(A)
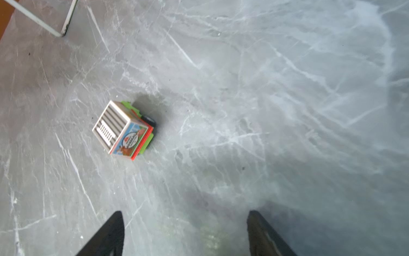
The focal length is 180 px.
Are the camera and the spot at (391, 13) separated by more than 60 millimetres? yes
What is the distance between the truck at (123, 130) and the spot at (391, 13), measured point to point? They're about 167 millimetres apart.
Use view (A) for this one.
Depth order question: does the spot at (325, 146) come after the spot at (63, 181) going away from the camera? no
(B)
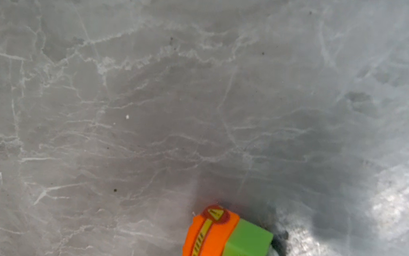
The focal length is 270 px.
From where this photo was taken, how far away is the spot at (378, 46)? I'd say 85 millimetres.
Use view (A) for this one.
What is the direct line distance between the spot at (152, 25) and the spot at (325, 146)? ~184 millimetres
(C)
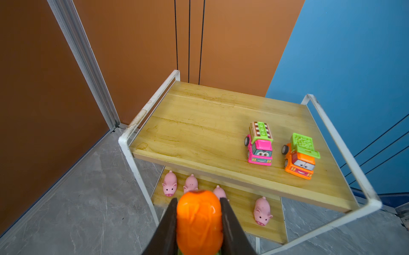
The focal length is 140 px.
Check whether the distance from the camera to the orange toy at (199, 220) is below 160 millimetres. yes
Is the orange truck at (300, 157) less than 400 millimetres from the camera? yes
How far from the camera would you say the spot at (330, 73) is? Close to 340 millimetres.
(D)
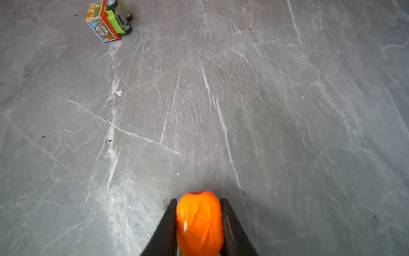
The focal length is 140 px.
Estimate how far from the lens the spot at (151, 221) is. Roughly 107 millimetres.
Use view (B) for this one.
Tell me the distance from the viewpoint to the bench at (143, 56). Around 118 millimetres.
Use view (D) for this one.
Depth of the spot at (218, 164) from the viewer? It's roughly 119 millimetres from the lens.
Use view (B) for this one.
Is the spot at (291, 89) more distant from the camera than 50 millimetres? yes
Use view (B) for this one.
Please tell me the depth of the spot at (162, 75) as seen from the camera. 117 millimetres from the camera.
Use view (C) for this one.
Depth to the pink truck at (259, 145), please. It's about 180 millimetres away.
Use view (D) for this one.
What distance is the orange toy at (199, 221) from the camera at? It's 76 millimetres away.
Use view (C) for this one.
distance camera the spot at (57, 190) Roughly 468 millimetres.
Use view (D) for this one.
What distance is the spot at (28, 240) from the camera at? Roughly 107 millimetres from the viewpoint.
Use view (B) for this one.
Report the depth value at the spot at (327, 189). Roughly 101 millimetres from the viewpoint.
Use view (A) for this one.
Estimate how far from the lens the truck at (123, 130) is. Somewhere near 117 millimetres.
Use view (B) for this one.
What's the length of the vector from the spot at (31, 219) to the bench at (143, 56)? Estimated: 121 millimetres.
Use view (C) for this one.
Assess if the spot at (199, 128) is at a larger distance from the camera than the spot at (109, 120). no
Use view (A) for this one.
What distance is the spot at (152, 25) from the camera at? 187 millimetres, roughly.
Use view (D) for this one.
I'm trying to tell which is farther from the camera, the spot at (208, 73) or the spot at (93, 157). It's the spot at (208, 73).
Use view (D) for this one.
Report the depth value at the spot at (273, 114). Maybe 133 millimetres.
